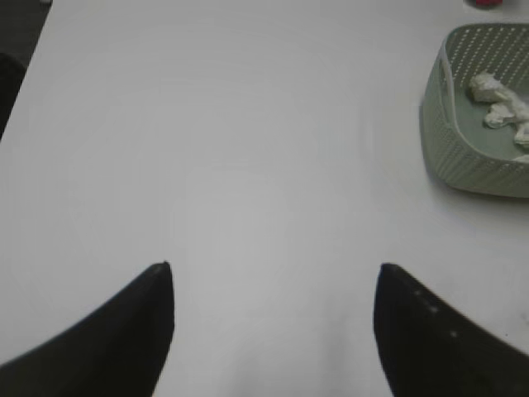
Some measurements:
Prompt: Tell me how far the end effector's fingertips are from the wads at (x=498, y=117). Measure in m.
Response: 0.421 metres.

